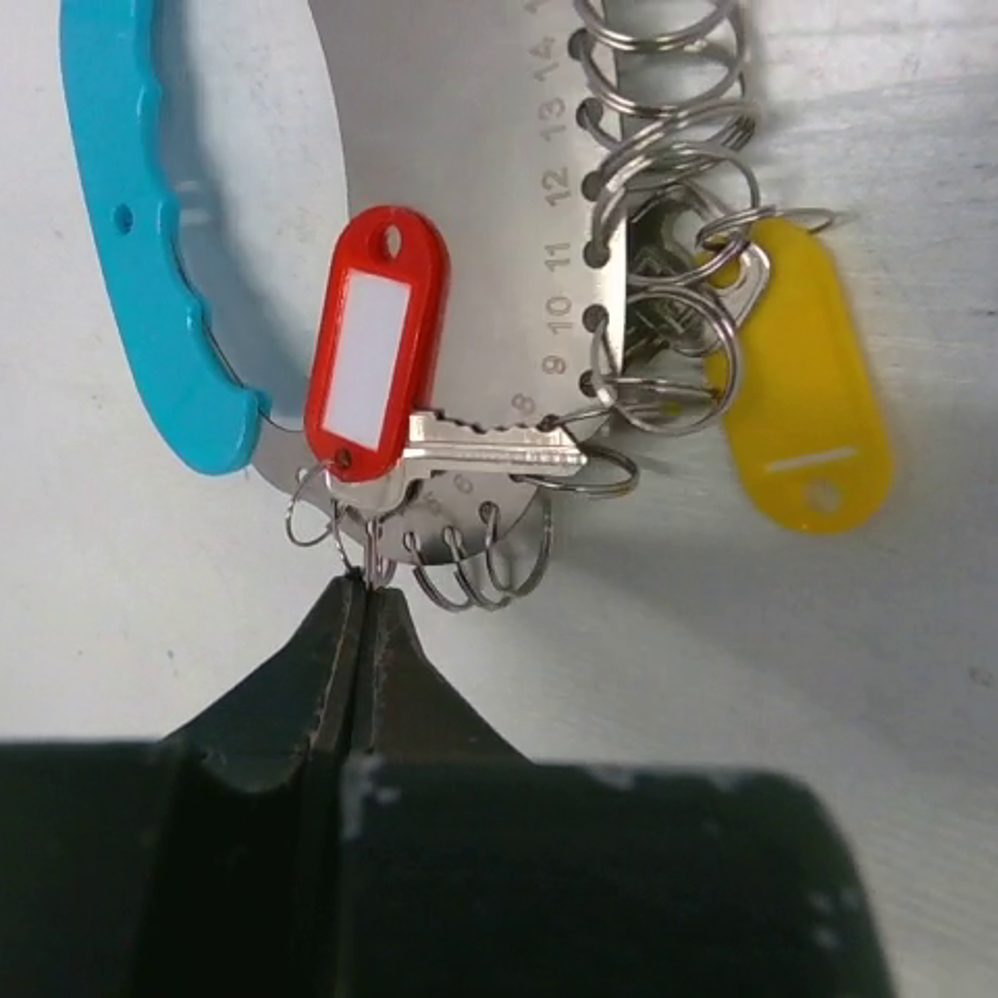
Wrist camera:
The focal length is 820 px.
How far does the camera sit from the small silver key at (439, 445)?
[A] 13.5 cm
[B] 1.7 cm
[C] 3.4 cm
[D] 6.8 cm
[A]
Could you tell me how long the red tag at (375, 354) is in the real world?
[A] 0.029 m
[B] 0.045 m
[B]
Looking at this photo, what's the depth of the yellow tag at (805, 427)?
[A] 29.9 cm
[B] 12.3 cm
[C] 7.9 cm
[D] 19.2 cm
[B]
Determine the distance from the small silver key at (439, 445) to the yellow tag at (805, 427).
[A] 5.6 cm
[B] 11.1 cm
[A]
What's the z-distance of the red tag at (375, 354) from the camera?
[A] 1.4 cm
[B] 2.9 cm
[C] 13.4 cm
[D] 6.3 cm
[C]
